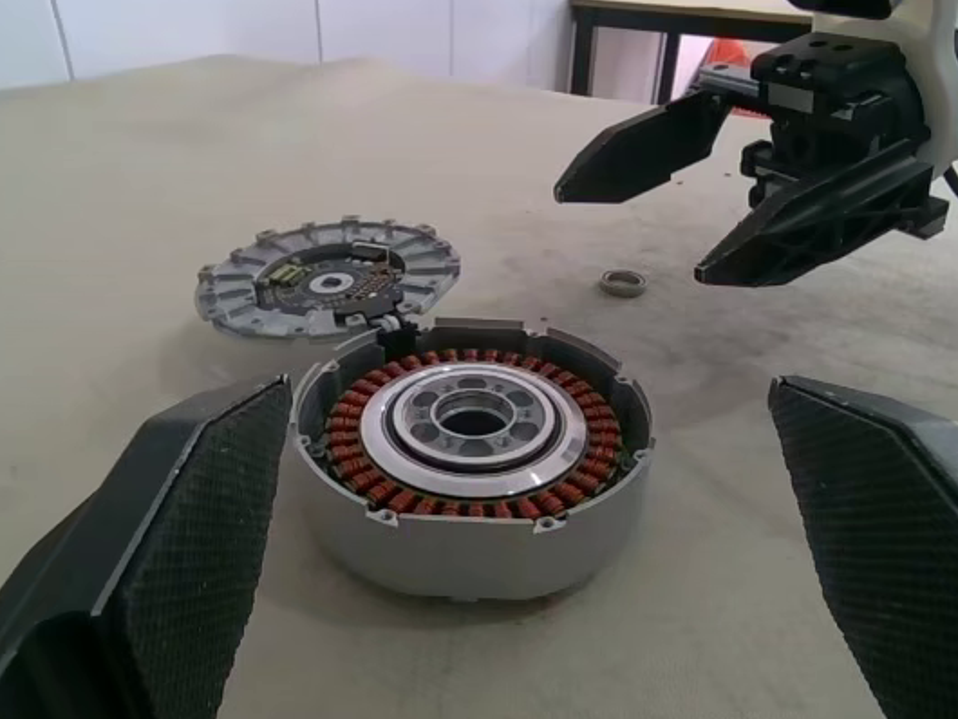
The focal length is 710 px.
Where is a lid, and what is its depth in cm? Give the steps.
Position in the image: (333, 280)
Edge pixels: (195, 298), (458, 260)
Size in the image = √((458 − 195)² + (298 − 260)²) = 266 px
Actual size ≈ 9.6 cm
Depth = focal length × actual size / size in the image = 710 × 9.6 / 266 = 25.6 cm
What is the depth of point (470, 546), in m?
0.15
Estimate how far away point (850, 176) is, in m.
0.22
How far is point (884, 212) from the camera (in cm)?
21.5
